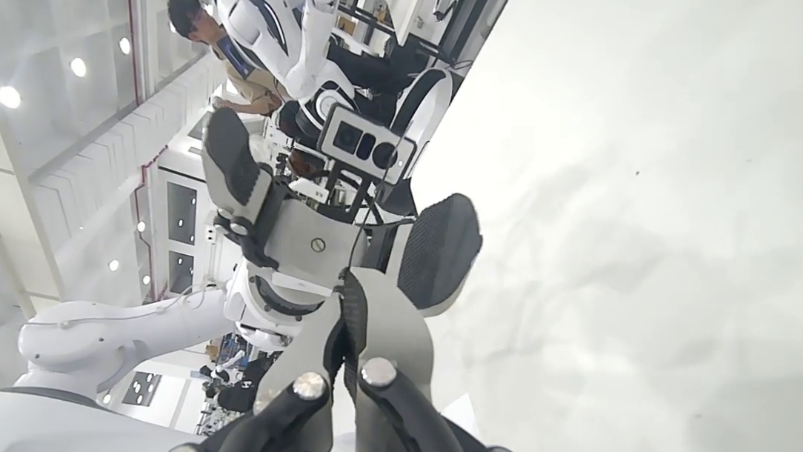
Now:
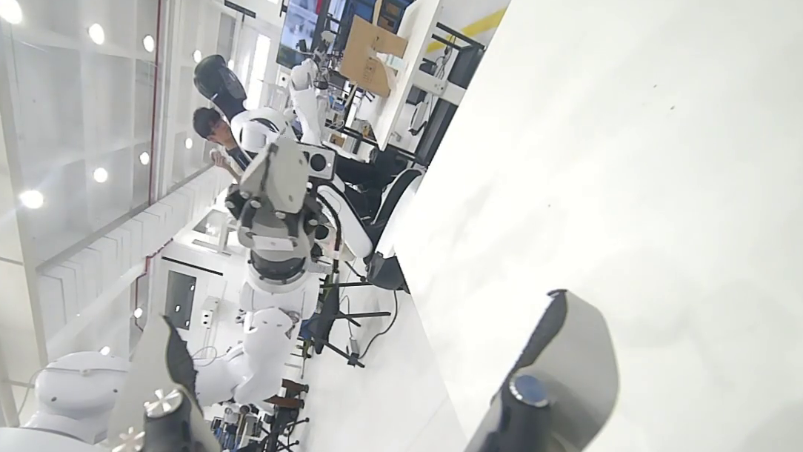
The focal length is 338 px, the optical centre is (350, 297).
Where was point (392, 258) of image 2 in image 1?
[405, 181]
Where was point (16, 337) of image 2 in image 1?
[23, 251]
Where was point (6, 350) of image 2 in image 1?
[16, 264]
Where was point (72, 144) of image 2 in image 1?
[40, 27]
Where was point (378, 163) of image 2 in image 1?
[395, 59]
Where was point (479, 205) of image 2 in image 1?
[524, 155]
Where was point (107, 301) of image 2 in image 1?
[109, 214]
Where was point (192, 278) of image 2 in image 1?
[193, 191]
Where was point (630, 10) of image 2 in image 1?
out of view
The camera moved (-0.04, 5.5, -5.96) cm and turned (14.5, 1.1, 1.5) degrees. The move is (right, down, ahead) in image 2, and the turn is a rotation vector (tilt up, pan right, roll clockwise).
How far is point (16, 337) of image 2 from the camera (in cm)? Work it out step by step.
Same point in image 1: (23, 251)
Lens distortion: too large to triangulate
Depth ≈ 360.0 cm
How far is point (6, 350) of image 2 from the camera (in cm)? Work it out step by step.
Same point in image 1: (16, 264)
Lens distortion: too large to triangulate
Depth ≈ 365.2 cm
